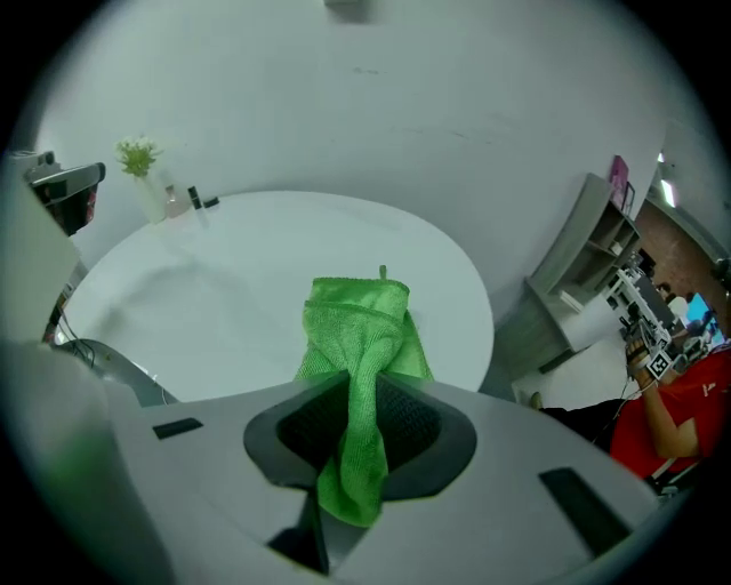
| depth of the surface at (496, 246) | 0.601 m. |
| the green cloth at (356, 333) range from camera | 0.123 m. |
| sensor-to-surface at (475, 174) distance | 0.420 m. |
